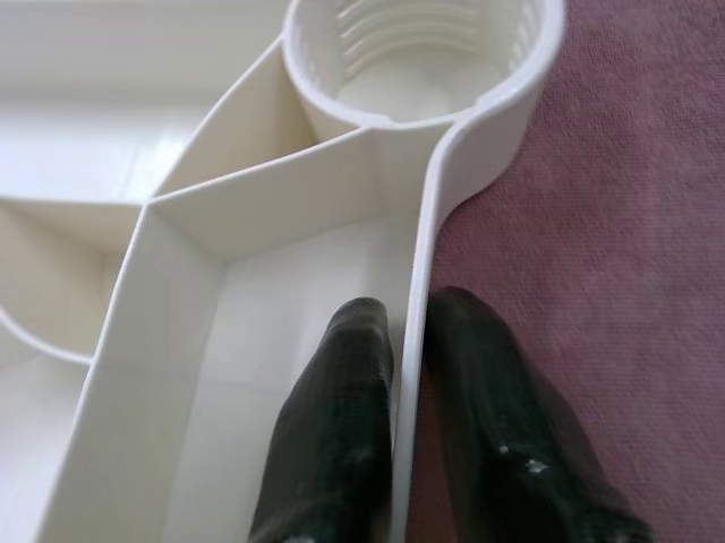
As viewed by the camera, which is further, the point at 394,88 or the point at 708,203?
the point at 394,88

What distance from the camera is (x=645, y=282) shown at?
0.335 ft

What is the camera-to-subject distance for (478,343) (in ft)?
0.24

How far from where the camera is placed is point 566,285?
10.6 centimetres

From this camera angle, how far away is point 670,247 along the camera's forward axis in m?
0.10

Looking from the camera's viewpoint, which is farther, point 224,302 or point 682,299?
point 224,302

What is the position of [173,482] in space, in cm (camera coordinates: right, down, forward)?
(-4.8, 5.3, 11.6)

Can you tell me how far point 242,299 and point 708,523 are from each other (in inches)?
4.55

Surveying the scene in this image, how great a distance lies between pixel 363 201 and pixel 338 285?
0.077ft

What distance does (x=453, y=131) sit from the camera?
0.10 meters

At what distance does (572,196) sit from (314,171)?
0.207ft

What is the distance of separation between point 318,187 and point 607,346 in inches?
2.94

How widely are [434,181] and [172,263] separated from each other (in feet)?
0.23

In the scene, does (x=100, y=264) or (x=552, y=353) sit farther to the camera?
(x=100, y=264)

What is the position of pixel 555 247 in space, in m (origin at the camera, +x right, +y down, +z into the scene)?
(0.045, -0.006, 0.110)

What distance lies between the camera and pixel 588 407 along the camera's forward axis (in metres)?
0.10

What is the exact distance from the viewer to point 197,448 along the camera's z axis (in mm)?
119

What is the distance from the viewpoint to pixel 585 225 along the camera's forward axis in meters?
0.11

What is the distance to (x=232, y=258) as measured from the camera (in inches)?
5.29

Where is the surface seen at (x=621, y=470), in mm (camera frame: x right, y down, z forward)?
(51, 40, 91)

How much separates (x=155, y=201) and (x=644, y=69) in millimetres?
130
